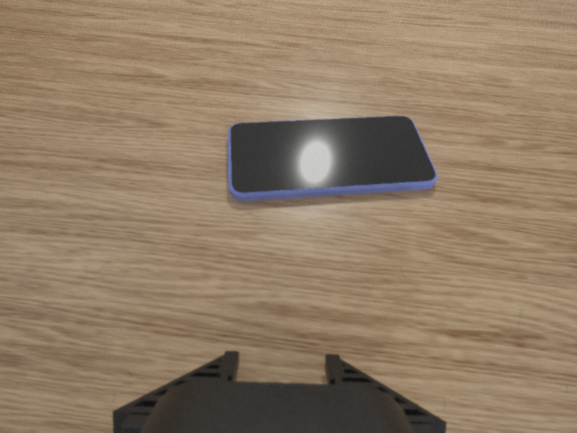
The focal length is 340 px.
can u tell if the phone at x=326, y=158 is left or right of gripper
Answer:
The phone at x=326, y=158? right.
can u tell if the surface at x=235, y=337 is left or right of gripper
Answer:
The surface at x=235, y=337? left.
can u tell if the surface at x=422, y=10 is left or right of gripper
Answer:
The surface at x=422, y=10? right.
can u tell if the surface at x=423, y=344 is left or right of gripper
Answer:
The surface at x=423, y=344? right.
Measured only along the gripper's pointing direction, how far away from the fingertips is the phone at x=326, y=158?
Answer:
8.4 cm more.
